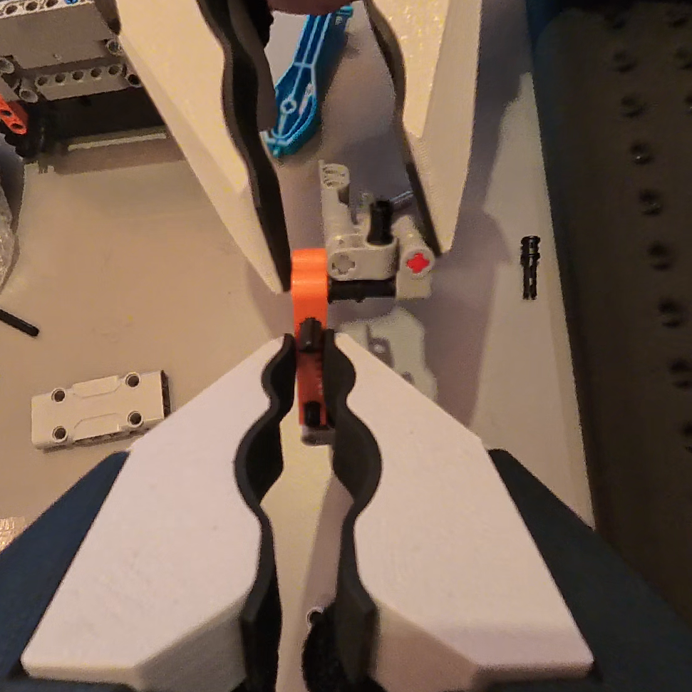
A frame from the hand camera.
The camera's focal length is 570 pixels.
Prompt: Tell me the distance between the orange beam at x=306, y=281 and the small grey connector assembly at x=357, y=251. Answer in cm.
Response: Around 1.3 centimetres

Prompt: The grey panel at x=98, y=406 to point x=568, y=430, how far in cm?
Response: Around 18.2 centimetres

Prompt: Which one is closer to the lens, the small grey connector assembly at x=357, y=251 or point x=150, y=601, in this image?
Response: Point x=150, y=601

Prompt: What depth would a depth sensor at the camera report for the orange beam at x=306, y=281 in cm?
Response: Around 13.2 centimetres

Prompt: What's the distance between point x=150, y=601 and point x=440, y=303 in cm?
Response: Around 18.8 centimetres

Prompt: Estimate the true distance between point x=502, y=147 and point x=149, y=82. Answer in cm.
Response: Around 17.5 centimetres

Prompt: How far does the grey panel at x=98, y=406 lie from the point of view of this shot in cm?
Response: Around 22.5 centimetres

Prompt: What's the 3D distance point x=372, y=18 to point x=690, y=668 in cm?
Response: Around 11.6 centimetres

